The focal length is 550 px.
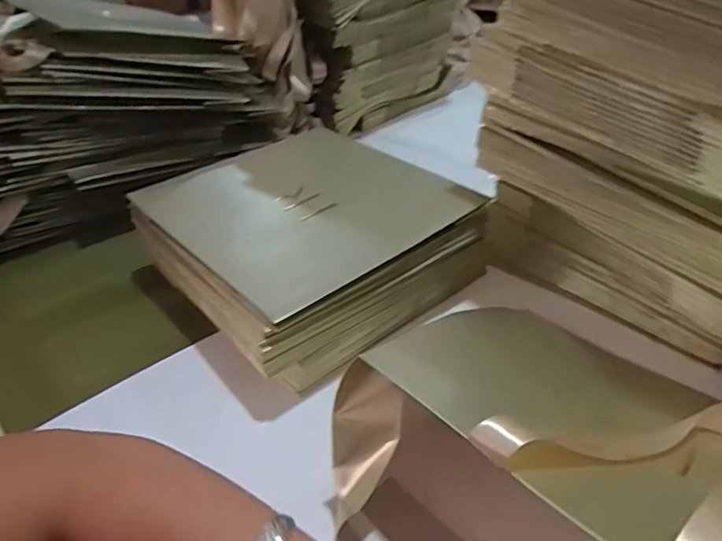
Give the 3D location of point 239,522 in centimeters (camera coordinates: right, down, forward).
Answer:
(-6.6, 13.8, 29.9)

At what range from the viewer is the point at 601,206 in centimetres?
55.6

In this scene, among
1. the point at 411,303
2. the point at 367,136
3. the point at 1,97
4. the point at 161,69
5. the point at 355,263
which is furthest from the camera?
the point at 367,136

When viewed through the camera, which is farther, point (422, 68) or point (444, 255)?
point (422, 68)

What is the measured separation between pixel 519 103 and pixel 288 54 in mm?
489

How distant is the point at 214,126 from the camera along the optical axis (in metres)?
0.803

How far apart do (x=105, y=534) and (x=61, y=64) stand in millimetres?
641

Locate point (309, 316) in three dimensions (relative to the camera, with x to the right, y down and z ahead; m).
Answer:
(-0.045, 0.040, 0.480)

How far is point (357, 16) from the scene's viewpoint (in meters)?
0.908

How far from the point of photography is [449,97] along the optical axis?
46.17 inches

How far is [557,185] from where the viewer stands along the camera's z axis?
575mm

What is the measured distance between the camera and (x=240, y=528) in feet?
0.974

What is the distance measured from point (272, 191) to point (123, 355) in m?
0.257

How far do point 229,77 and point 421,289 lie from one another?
460 millimetres

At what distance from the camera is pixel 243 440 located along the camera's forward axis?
0.614 meters

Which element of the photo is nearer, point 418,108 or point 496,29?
point 496,29

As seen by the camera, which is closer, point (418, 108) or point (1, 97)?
point (1, 97)

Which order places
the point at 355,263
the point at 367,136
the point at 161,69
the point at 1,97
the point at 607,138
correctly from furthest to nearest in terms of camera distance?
the point at 367,136, the point at 161,69, the point at 1,97, the point at 355,263, the point at 607,138

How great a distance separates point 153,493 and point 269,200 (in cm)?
39.2

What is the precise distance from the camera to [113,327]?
23.98 inches

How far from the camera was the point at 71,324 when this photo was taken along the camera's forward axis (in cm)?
60.7

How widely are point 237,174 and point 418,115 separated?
533 mm

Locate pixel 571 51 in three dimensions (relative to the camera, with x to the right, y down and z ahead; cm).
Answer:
(19.1, -19.9, 49.7)
